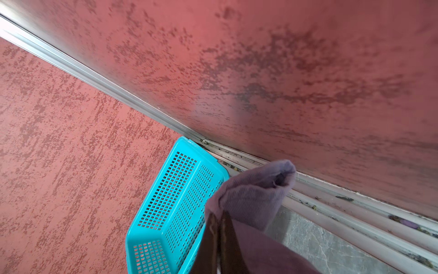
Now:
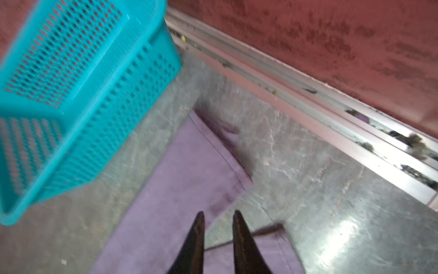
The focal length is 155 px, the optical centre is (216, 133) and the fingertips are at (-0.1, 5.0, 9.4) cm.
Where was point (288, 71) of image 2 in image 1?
[320, 184]
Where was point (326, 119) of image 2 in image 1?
[369, 231]
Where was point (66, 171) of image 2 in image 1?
out of view
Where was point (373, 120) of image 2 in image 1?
[422, 225]
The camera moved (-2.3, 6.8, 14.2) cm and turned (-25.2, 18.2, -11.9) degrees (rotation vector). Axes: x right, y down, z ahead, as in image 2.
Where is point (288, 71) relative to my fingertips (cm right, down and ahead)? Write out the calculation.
Match in image 1: (320, 184)
Lens distortion: small, but non-square pixels can throw off triangulation
Depth: about 25.6 cm
Right of the camera: about 11.9 cm
Down from the camera: about -9.5 cm
From the fingertips = (right, down, depth) - fingertips = (11.9, -9.5, 25.6) - (-0.1, 5.0, 9.4) = (12.0, -14.5, 16.2) cm
Between the fingers? no
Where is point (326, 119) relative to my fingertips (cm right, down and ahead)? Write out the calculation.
Match in image 1: (369, 231)
Lens distortion: small
With the camera's turn undone = (369, 231) rotated by (25.2, -18.2, 11.9) degrees = (269, 159)
Disparity in x = 269 - 326 = -57 px
Pixels from centre = 269 - 216 = 53 px
Depth = (focal length * move right - pixels from centre * move ahead) / disparity = (155 * (-2.3) - 53 * 14.2) / (-57) = (-356.5 - 752.6) / (-57) = -1109.1 / (-57) = 19.5 cm
Right of the camera: about 13.9 cm
Down from the camera: about -1.6 cm
From the fingertips = (right, down, depth) - fingertips = (13.9, -1.6, 19.5) - (-0.1, 5.0, 9.4) = (14.0, -6.6, 10.1) cm
Between the fingers? no
